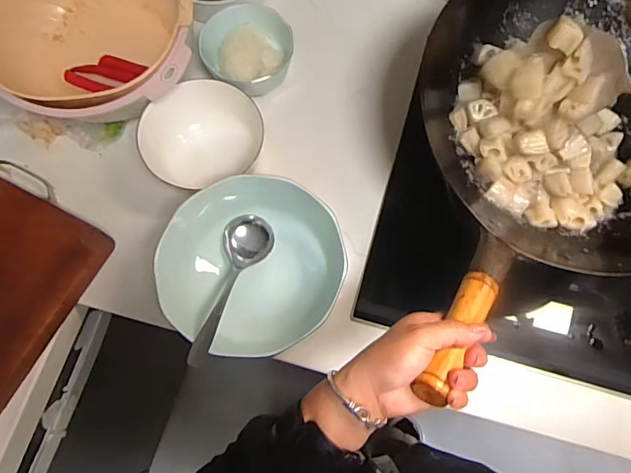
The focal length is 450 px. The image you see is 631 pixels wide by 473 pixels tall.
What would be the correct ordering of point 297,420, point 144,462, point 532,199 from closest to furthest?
point 297,420, point 532,199, point 144,462

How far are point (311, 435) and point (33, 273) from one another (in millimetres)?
439

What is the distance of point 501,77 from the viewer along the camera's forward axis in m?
0.460

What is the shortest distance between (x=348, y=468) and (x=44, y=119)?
0.575 meters

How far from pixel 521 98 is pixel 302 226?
0.991 feet

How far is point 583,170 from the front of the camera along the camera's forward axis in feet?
1.630

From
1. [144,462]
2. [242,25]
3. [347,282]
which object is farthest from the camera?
[144,462]

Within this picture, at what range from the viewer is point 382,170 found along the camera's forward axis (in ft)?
2.069

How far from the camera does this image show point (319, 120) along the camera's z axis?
2.154 ft

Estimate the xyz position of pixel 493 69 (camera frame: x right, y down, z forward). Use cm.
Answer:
(18.9, -17.6, 46.5)

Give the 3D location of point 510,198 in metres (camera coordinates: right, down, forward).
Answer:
(0.222, -0.043, 0.497)

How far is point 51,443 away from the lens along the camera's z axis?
64.8 cm

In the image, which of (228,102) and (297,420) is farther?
(228,102)

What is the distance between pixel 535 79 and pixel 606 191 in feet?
0.538

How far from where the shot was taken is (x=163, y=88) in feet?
1.814

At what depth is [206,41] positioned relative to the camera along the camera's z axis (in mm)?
625

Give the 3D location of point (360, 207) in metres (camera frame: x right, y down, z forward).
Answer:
(0.063, -0.040, 0.612)

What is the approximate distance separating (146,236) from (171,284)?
133 mm

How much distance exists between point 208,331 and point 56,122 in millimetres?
375

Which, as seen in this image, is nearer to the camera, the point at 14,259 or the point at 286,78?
the point at 14,259

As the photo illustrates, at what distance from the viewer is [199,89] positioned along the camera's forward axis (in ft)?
1.891

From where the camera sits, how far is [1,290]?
60.1 cm
